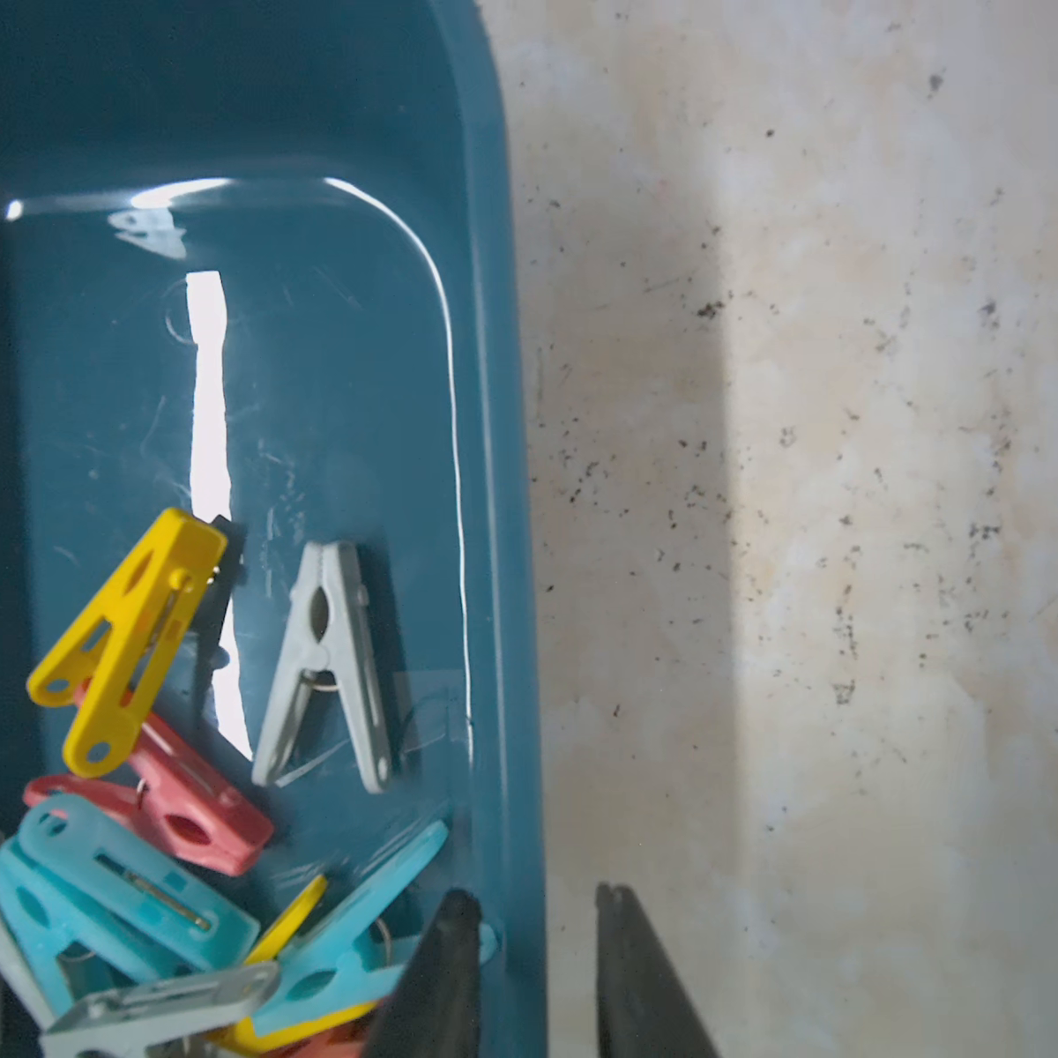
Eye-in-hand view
The width across the yellow clothespin at (132, 622) works out to 0.9 inches.
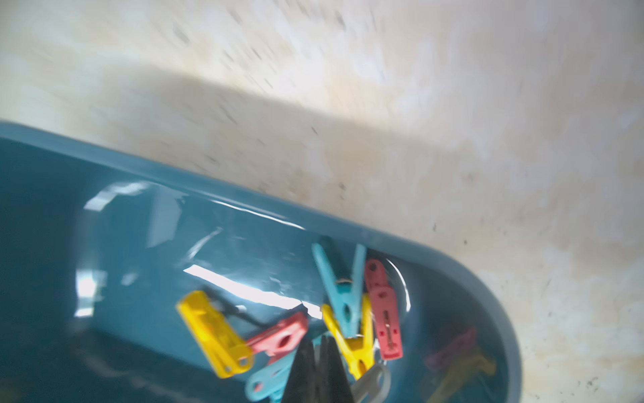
The width across the red clothespin at (381, 291) works out to 0.6 inches.
